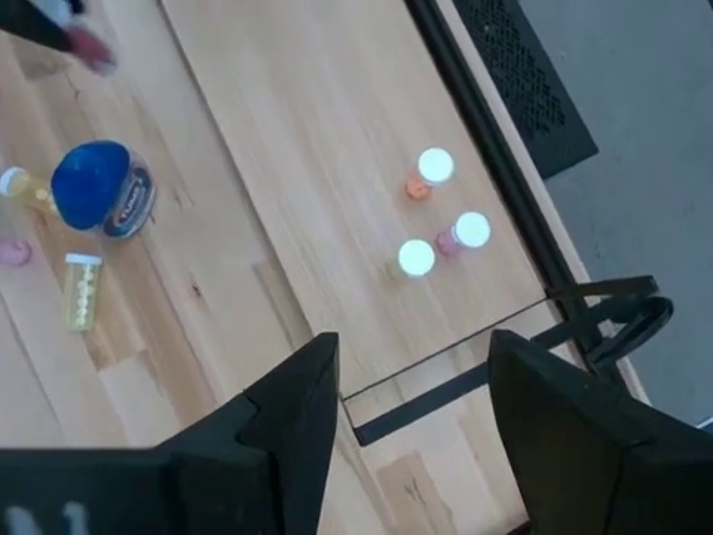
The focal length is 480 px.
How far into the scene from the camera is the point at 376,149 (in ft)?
1.363

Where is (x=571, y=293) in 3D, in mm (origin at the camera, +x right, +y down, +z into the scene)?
(185, 22, 408)

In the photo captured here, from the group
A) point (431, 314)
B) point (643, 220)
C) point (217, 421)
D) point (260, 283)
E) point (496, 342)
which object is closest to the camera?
point (217, 421)

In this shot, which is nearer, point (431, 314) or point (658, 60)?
point (431, 314)

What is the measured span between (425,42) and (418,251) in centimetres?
24.1

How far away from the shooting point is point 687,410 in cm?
135.3

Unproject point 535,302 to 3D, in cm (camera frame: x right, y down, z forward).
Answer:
(15.7, 3.1, 41.7)

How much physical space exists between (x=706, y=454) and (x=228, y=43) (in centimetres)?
44.2

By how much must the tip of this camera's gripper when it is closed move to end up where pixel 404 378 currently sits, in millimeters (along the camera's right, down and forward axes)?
(29, 77, 306)

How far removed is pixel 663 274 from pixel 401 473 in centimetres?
130.7

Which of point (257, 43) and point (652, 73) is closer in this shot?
point (257, 43)

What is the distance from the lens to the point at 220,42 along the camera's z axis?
41.1 centimetres

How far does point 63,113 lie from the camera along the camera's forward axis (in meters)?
0.435

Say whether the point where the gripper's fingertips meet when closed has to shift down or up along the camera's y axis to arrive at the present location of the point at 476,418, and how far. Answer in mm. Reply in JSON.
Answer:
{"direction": "down", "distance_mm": 122}

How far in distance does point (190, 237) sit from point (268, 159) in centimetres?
10.3

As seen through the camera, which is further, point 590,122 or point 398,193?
point 590,122

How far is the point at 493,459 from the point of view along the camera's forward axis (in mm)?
443

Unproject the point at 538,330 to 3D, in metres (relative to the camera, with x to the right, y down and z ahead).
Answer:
(0.161, 0.056, 0.421)

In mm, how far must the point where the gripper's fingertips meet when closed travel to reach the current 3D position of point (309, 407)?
39

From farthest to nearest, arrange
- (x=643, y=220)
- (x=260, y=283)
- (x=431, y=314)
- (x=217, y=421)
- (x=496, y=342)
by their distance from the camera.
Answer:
(x=643, y=220) > (x=260, y=283) > (x=431, y=314) > (x=496, y=342) > (x=217, y=421)

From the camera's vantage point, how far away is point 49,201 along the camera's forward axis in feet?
1.373

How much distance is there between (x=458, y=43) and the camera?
474 millimetres

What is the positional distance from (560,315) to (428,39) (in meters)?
0.291

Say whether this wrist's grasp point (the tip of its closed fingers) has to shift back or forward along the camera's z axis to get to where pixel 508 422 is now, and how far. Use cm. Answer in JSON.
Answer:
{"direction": "back", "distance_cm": 1.8}

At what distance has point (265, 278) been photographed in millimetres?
439

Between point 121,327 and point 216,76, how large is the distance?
0.231 metres

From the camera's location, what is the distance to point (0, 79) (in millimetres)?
432
